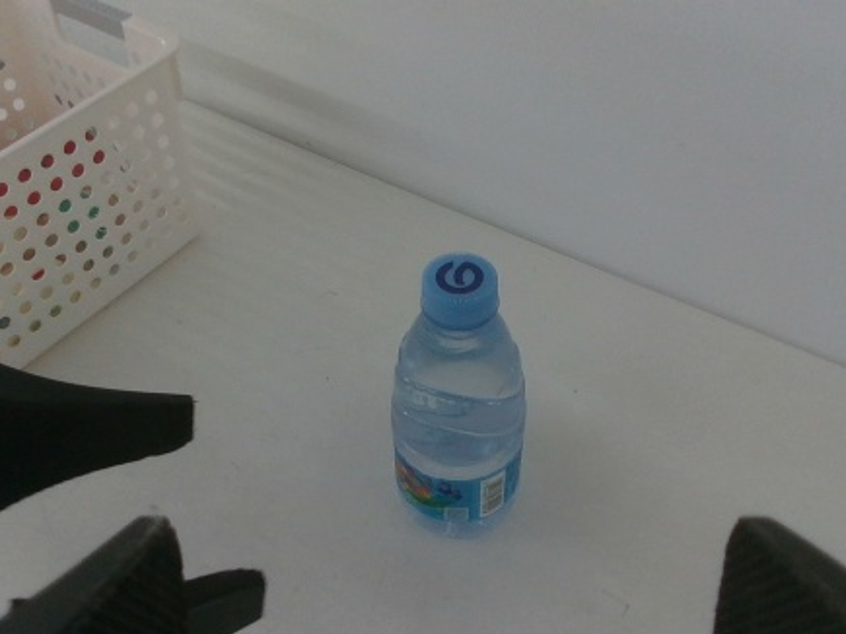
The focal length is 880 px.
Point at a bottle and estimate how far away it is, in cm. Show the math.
Location: (461, 411)
Opposite edges: (393, 394), (524, 394)
Span in the image = 524 − 393 = 131 px
Actual span ≈ 5.8 cm
Depth = focal length × actual span / span in the image = 880 × 5.8 / 131 = 39.0 cm
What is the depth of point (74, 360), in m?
0.546
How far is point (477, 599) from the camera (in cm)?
44.1
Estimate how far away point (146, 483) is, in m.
0.489
